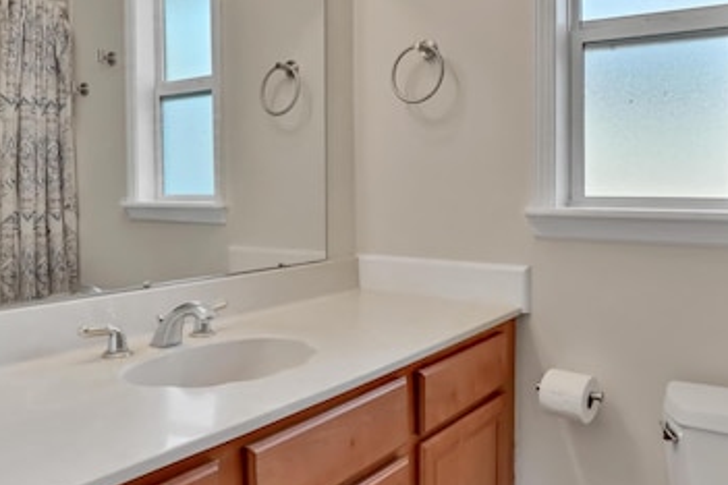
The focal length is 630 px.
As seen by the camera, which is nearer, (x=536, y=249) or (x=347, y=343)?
(x=347, y=343)

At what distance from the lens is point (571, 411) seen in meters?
1.65

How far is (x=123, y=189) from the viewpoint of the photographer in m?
1.56

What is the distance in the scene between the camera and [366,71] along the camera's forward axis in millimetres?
2076

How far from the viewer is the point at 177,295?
1643mm

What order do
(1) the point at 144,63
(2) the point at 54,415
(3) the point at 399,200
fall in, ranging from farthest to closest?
(3) the point at 399,200
(1) the point at 144,63
(2) the point at 54,415

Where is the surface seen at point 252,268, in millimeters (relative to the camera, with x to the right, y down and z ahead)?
(-309, 66, 1846)

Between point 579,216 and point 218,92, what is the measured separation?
1038 mm

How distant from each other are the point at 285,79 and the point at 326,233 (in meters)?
0.50

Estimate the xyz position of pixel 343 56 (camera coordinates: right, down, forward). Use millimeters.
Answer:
(-66, -621, 2073)

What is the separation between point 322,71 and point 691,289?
1258 mm

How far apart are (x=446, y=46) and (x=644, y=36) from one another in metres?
0.57

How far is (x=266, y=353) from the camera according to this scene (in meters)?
1.58

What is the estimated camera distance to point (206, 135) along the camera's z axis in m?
1.74

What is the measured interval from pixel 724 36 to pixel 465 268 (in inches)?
37.3

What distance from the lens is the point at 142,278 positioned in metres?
1.58

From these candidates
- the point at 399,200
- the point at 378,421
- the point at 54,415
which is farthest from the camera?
the point at 399,200

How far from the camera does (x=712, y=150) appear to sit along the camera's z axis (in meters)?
1.55

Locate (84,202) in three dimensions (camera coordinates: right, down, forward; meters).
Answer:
(-0.62, -0.10, 1.49)

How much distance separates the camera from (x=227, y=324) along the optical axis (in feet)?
5.65

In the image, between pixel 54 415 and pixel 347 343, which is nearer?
pixel 54 415

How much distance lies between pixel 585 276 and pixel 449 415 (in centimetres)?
53
